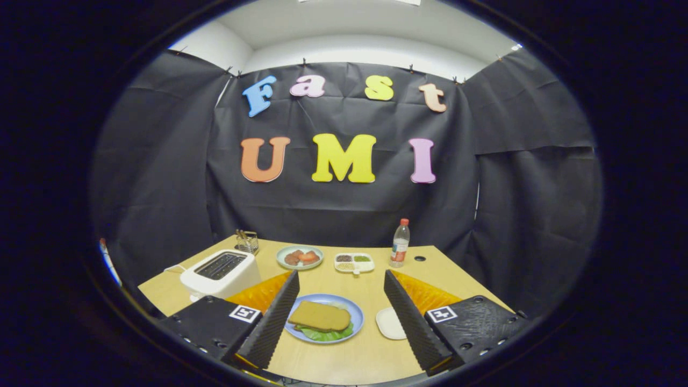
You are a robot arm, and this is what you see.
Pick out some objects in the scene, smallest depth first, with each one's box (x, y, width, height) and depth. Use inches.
- blue plate: [285, 293, 79, 52], 13.0 in
- metal wire basket: [235, 230, 24, 24], 24.2 in
- white divided sauce dish: [334, 253, 41, 22], 24.5 in
- plastic bottle: [389, 218, 21, 50], 24.7 in
- orange letter U: [241, 137, 49, 45], 35.5 in
- yellow letter M: [312, 133, 64, 50], 37.8 in

